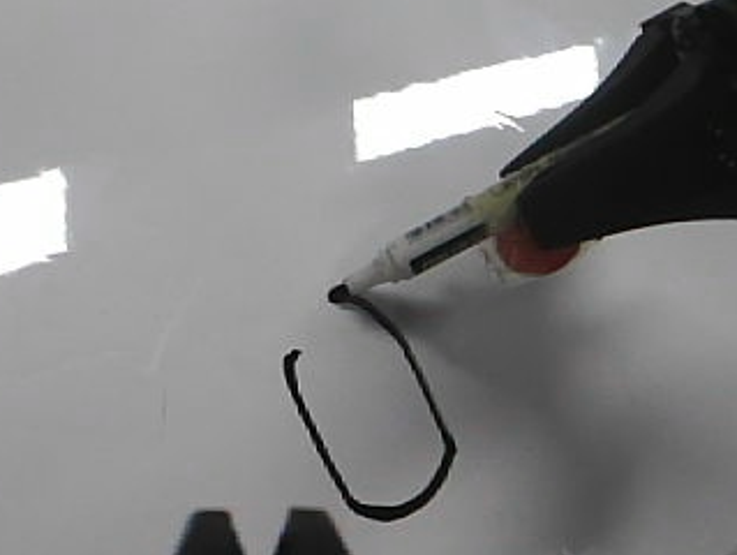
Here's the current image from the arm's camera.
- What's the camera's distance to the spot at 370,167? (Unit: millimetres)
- It's about 424 mm away.
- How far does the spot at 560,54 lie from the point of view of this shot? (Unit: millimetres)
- The camera is 523 mm from the spot at 560,54.
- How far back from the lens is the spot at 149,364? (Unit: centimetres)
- 33.0 cm or so.
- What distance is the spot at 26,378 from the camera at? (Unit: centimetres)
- Around 30.4 cm.
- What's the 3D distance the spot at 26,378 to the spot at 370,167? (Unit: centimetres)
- Somewhere around 16.7 cm.
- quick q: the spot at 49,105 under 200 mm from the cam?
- Nope.
